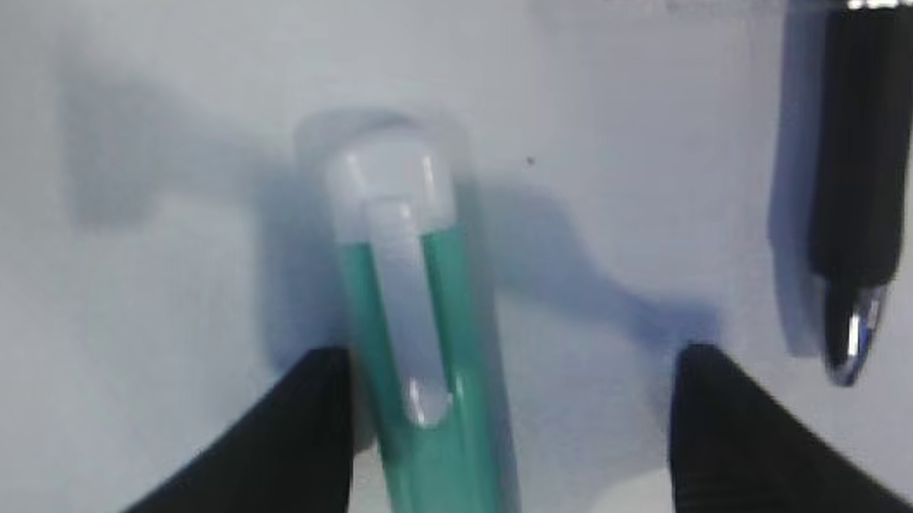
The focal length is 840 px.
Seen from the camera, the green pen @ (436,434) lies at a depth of 113 mm.
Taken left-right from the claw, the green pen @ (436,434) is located 10 mm left.
